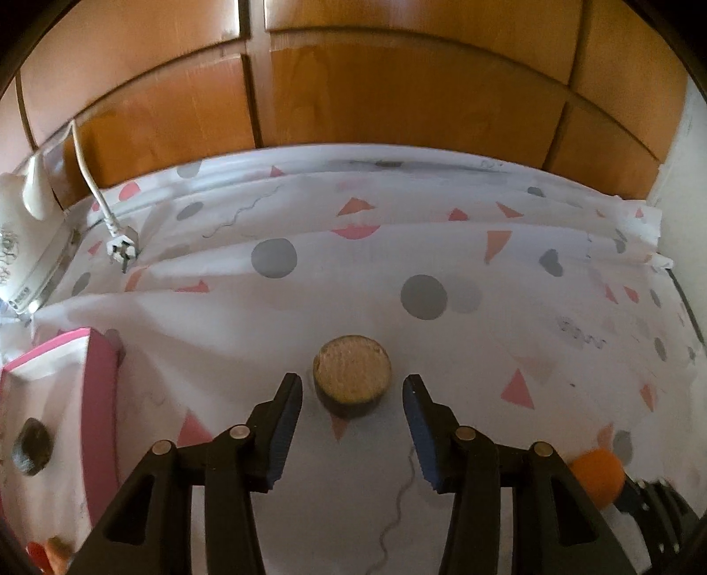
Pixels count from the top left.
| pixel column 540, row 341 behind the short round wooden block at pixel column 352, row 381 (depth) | 4.0cm. |
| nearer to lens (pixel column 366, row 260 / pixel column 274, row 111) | Pixel column 366, row 260. |
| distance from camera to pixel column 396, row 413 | 12.7cm. |
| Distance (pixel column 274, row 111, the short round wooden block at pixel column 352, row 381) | 26.9cm. |
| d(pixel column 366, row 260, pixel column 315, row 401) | 9.2cm. |
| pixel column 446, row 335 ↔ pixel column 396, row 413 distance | 5.7cm. |
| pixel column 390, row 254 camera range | 17.3cm. |
